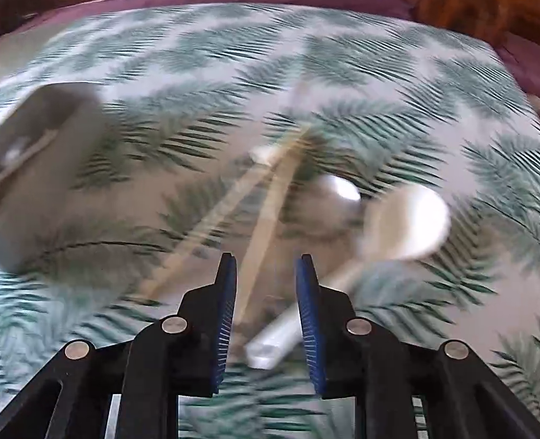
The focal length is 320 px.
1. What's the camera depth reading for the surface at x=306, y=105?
32.7 cm
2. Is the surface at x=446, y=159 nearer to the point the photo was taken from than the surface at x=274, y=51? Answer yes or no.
Yes
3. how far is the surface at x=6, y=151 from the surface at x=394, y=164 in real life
41.4 cm
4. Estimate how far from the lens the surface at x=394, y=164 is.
27.3 cm
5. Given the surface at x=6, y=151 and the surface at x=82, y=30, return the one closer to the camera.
The surface at x=6, y=151
